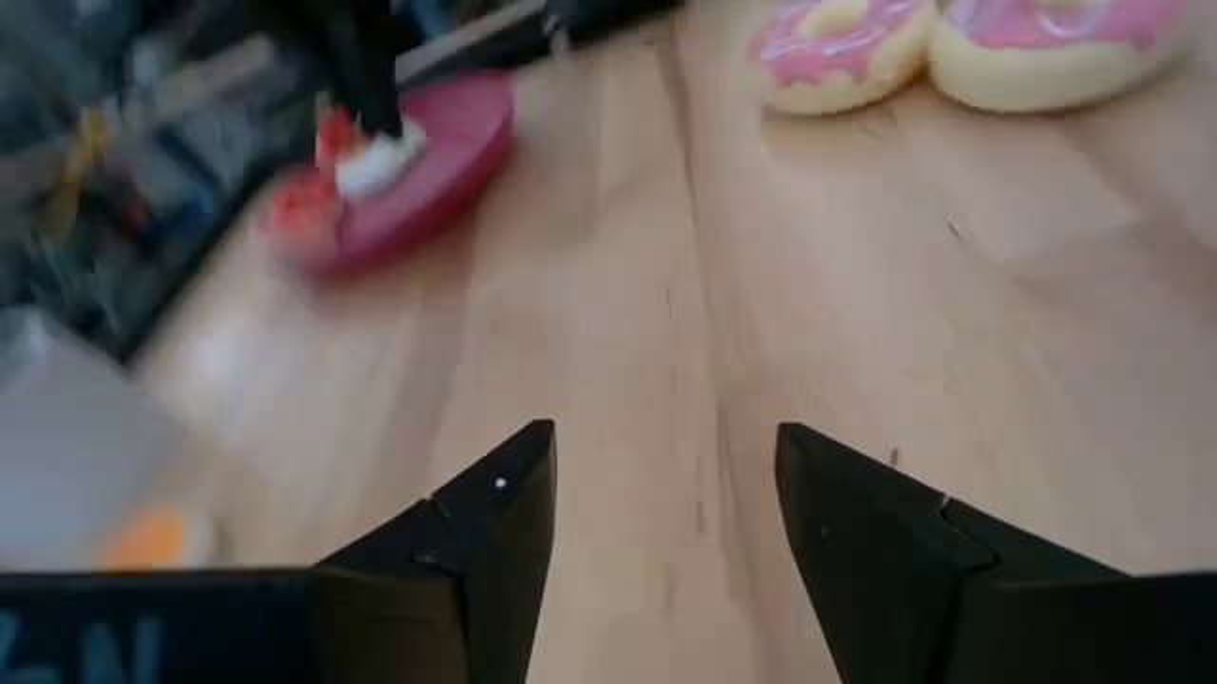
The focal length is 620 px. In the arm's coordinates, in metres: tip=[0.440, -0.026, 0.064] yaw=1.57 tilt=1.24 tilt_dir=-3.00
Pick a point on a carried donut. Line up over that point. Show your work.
Carried donut: pixel (839, 50)
Spot straight below the gripper: (759, 619)
Offset right in the image ≈ 0.083 m
Offset up in the image ≈ 0.208 m
Image right, in the arm's axes = (cos(yaw), sin(yaw)) = (cos(1.57), sin(1.57)) = (0.001, 1.000)
Image up, in the arm's axes = (-sin(yaw), cos(yaw)) = (-1.000, 0.001)
Move = offset right × image right + offset up × image up = 0.083 × (0.001, 1.000) + 0.208 × (-1.000, 0.001) = (-0.208, 0.083) m
Target = tip + move = (0.440, -0.026) + (-0.208, 0.083) = (0.232, 0.057) m
Length of the move = √((-0.208)² + 0.083²) = 0.224 m
Lined up already (within 0.02 m)? 0.224 ≥ 0.02, so no
